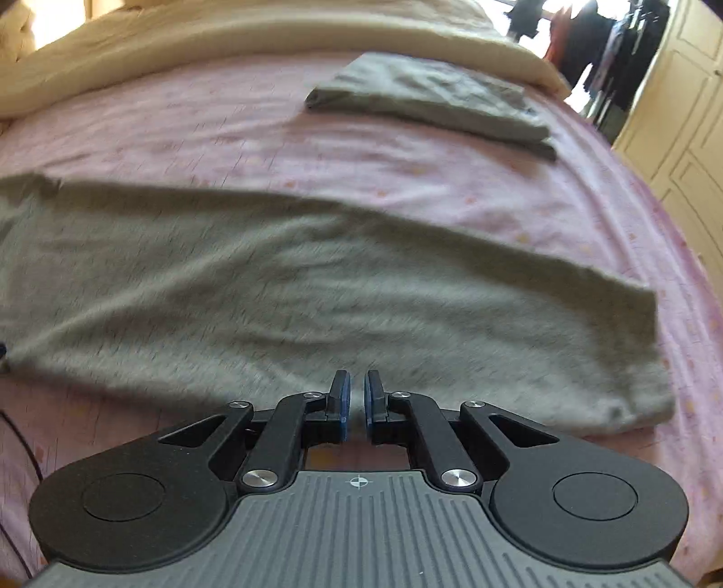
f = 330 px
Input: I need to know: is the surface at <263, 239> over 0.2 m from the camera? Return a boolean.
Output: true
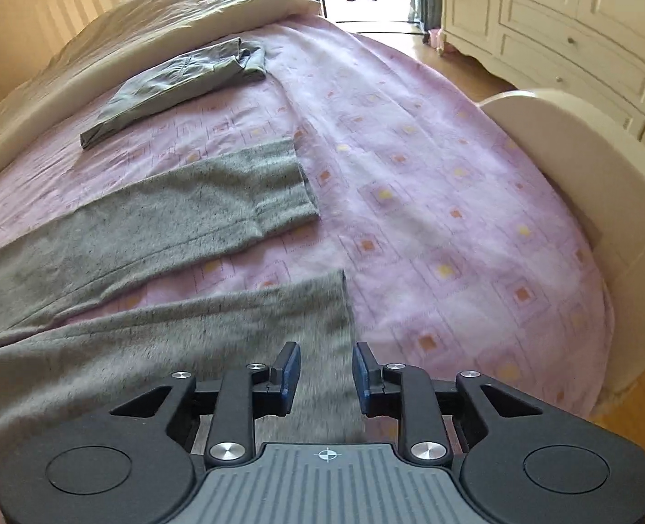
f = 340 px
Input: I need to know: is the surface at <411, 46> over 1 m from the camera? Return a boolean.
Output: true
